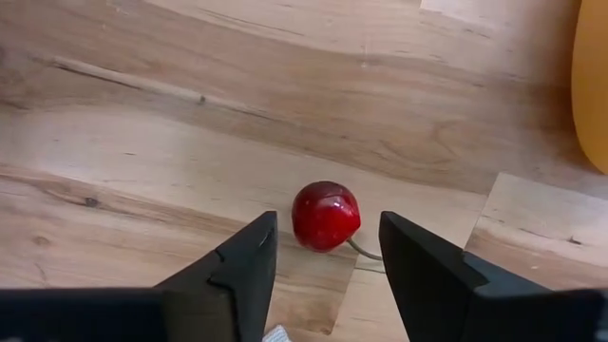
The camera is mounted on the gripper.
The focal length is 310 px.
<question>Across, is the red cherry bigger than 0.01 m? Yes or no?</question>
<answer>Yes</answer>
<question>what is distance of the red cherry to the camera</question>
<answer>That's 0.106 m.</answer>
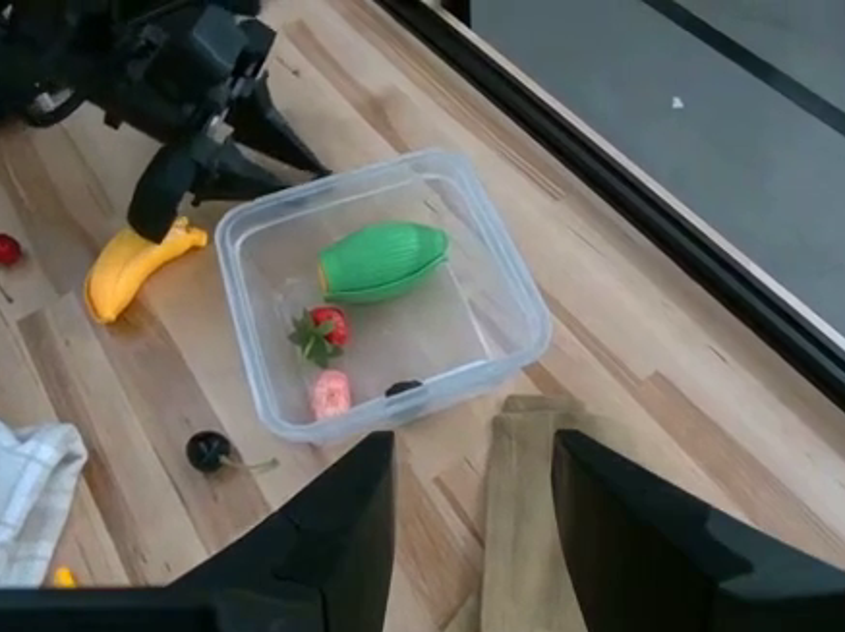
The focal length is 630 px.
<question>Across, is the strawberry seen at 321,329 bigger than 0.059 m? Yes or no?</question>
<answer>No</answer>
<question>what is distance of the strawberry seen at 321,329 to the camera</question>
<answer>That's 0.394 m.</answer>
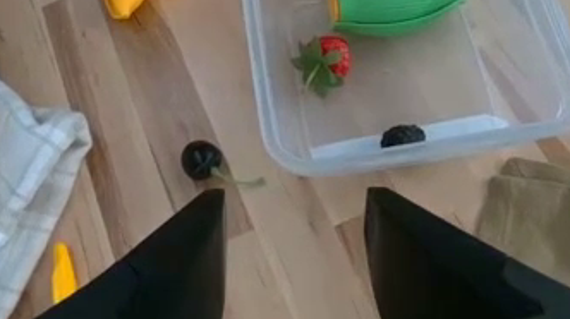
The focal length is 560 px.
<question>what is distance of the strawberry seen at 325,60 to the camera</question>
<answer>That's 0.343 m.</answer>
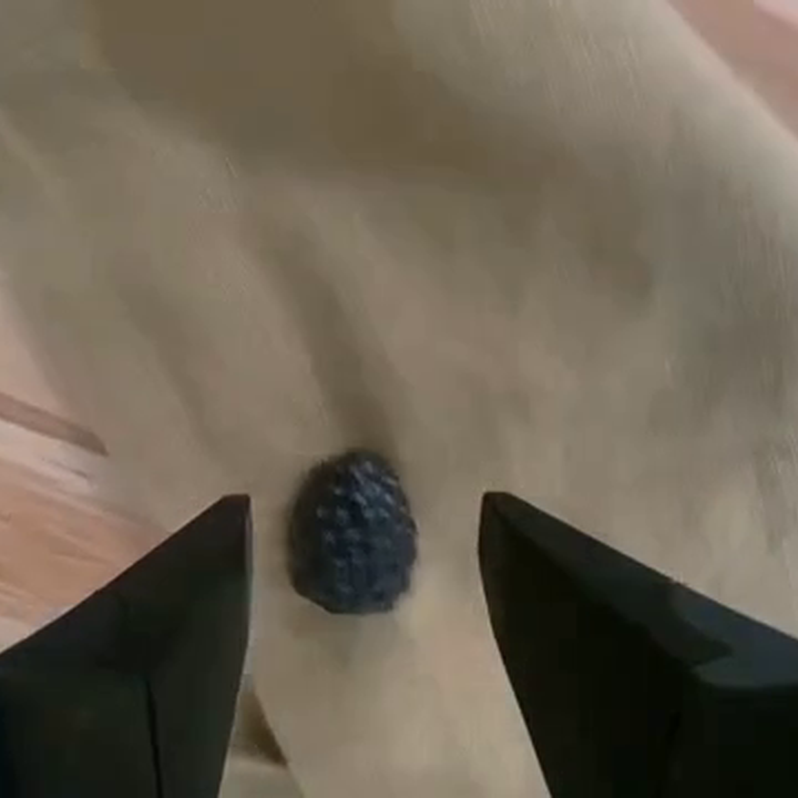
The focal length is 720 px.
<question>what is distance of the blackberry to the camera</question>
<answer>That's 0.115 m.</answer>
